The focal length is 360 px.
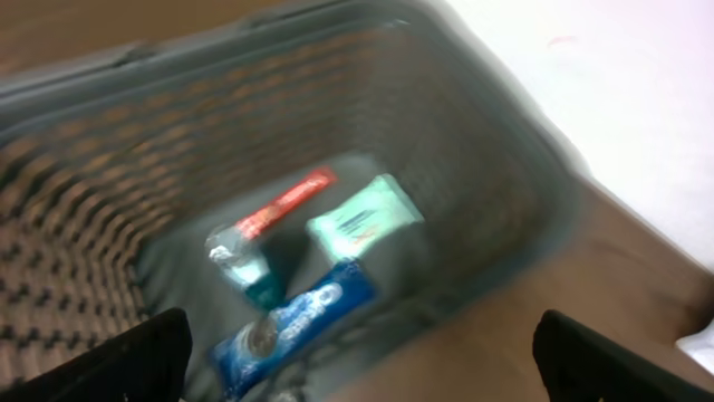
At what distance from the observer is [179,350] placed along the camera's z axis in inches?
3.78

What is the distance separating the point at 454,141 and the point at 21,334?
0.392m

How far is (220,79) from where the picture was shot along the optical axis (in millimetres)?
338

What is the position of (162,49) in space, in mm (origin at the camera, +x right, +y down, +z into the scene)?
(-165, -127, 300)

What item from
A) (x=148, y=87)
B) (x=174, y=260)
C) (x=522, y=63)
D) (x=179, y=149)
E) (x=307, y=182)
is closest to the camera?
(x=148, y=87)

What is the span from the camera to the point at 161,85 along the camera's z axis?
0.311 m

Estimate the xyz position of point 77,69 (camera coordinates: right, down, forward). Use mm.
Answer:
(-217, -102, 276)

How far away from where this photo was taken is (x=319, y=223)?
49.8 cm

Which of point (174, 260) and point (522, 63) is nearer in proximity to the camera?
point (174, 260)

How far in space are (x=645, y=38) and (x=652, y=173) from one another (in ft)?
0.662

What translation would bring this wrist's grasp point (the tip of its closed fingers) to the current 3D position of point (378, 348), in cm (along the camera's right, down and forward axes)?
(1.3, 5.8, 13.1)

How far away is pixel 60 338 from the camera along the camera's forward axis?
288 millimetres

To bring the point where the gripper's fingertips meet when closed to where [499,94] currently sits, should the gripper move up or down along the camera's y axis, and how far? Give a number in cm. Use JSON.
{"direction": "up", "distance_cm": 12.8}

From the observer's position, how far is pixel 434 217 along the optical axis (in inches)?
18.53

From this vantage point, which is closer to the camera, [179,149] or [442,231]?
[179,149]

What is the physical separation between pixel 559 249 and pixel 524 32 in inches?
16.46

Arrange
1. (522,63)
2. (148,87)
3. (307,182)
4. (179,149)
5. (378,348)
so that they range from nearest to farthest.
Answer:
(378,348) → (148,87) → (179,149) → (307,182) → (522,63)

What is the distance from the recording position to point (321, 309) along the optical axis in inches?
16.93

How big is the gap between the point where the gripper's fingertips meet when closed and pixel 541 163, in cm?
25.3

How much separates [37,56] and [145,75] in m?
0.526

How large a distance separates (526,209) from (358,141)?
275 mm

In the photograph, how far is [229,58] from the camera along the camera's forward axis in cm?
32.8

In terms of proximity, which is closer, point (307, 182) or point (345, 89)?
point (345, 89)

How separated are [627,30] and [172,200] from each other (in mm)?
597

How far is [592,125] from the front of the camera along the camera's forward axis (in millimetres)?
553

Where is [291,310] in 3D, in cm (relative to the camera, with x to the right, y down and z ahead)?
(-8.0, 12.9, 42.6)

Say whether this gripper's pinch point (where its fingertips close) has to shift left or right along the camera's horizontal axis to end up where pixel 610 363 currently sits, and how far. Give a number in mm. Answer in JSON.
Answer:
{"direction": "right", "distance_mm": 48}
